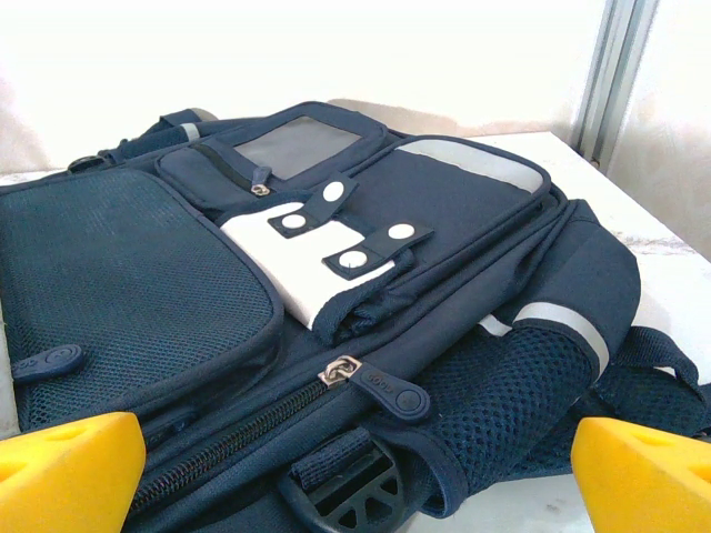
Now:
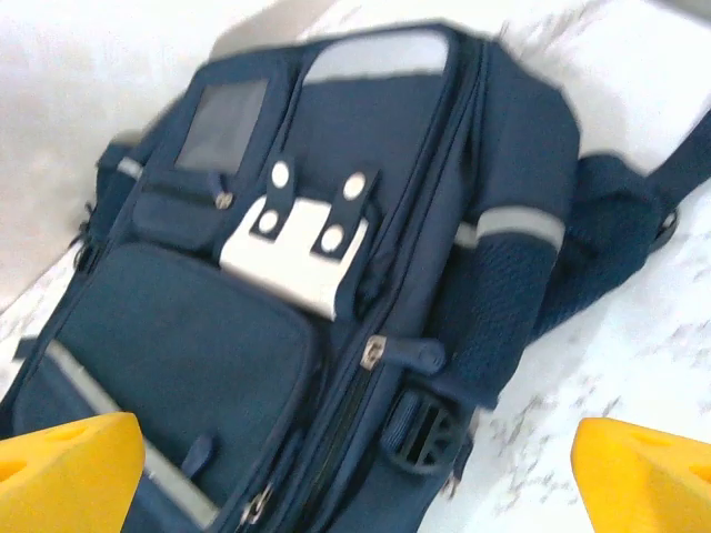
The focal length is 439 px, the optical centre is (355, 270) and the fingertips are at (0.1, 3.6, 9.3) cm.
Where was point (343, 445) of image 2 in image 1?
[235, 454]
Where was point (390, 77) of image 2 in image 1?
[481, 175]
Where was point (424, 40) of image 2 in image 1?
[523, 167]
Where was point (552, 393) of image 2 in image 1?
out of view
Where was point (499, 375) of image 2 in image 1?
[485, 465]
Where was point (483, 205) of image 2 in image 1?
[531, 299]
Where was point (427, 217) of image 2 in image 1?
[462, 287]
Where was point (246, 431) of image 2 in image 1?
[133, 365]
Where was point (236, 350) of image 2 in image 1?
[182, 291]
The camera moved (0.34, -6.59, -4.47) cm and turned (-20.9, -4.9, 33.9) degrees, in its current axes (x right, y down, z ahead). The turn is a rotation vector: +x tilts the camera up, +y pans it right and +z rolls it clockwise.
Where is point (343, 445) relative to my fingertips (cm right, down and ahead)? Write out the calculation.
Match in image 1: (235, 454)
Lens distortion: small
Without the rotation = (235, 454) rotated by (20.9, 4.9, -33.9) degrees = (348, 312)
Shift in y = 312 - 445 = -133 px
Pixels from centre = 312 - 270 = 42 px
Depth = (focal length * move down - pixels from centre * move ahead) / shift = (439 * (-6.59) - 42 * (-4.47)) / (-133) = (-2893.01 - (-187.74)) / (-133) = -2705.27 / (-133) = 20.3 cm
Right of the camera = (x - centre x) * depth / focal length = (343 - 355) * 20.3 / 439 = -0.6 cm
Down from the camera = (y - centre y) * depth / focal length = (445 - 270) * 20.3 / 439 = 8.1 cm
From the fingertips = (right, down, depth) - fingertips = (-0.6, 8.1, 20.3) - (0.1, 3.6, 9.3) = (-0.7, 4.5, 11.0) cm
Between the fingers? no
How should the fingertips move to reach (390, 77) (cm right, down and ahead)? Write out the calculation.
Match in image 1: (481, 175)
Lens distortion: small
Without the rotation = (481, 175) rotated by (20.9, 4.9, -33.9) degrees = (405, -96)
Shift in y = -96 - 77 = -173 px
Pixels from centre = -96 - 270 = -366 px
Depth = (focal length * move down - pixels from centre * move ahead) / shift = (439 * (-6.59) - (-366) * (-4.47)) / (-173) = (-2893.01 - 1636.02) / (-173) = -4529.03 / (-173) = 26.2 cm
Right of the camera = (x - centre x) * depth / focal length = (390 - 355) * 26.2 / 439 = 2.1 cm
Down from the camera = (y - centre y) * depth / focal length = (77 - 270) * 26.2 / 439 = -11.5 cm
From the fingertips = (right, down, depth) - fingertips = (2.1, -11.5, 26.2) - (0.1, 3.6, 9.3) = (2.0, -15.1, 16.9) cm
Between the fingers? no
